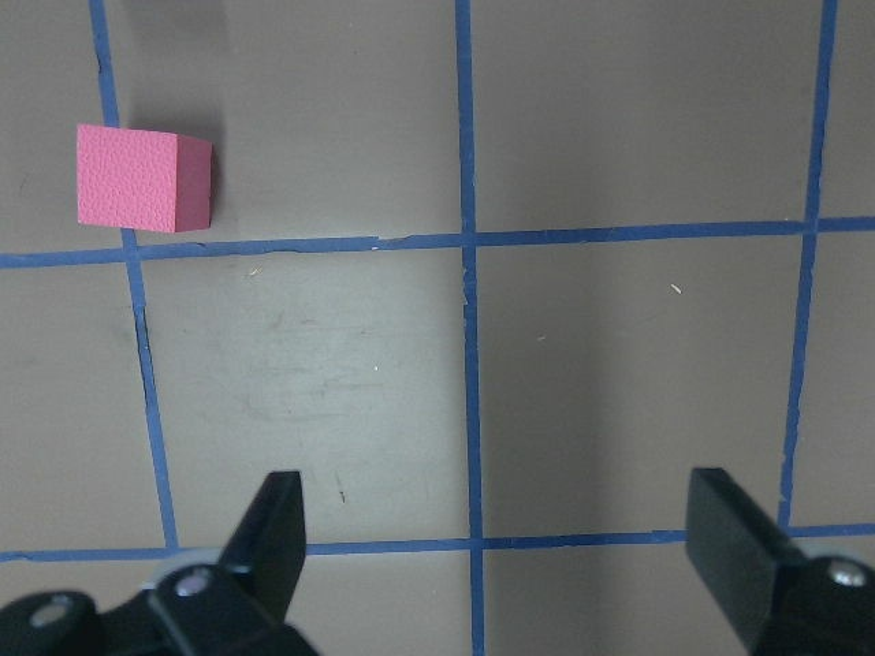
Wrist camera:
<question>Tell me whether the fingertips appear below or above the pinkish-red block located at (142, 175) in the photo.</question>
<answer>below</answer>
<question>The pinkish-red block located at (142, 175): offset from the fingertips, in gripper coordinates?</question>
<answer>left: 20.1 cm; up: 8.0 cm; forward: 24.1 cm</answer>
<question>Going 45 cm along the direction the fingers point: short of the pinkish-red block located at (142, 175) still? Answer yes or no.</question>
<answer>no</answer>
